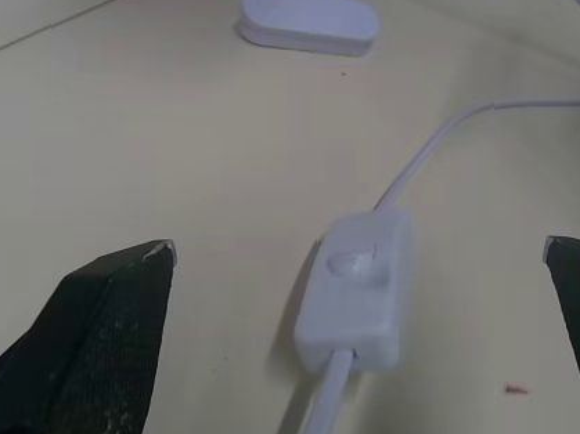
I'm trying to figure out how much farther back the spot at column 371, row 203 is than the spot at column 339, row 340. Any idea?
2.7 inches.
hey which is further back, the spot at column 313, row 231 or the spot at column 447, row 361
The spot at column 313, row 231.
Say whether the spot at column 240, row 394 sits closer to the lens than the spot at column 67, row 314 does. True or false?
False.
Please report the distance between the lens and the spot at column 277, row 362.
5.9 inches.
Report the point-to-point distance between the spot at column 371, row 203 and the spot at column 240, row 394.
3.4 inches.
